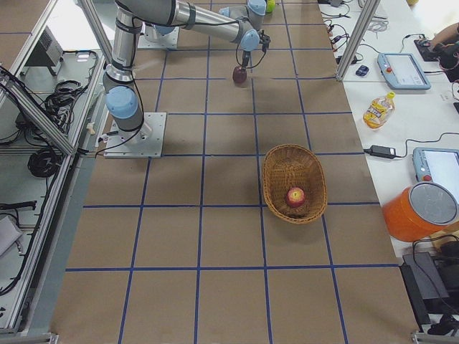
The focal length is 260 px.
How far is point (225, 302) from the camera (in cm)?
89.1
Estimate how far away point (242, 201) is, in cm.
106.9
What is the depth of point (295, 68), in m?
1.456
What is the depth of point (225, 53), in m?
1.521
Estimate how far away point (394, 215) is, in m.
0.998
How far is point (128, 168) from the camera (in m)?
1.152
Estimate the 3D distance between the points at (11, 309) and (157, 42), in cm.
171.7
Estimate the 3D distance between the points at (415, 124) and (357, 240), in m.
0.779
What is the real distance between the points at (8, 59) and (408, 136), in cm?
215.8
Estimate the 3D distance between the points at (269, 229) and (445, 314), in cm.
63.8
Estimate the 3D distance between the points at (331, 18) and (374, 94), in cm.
72.6
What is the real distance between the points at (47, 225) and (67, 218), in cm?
17.4
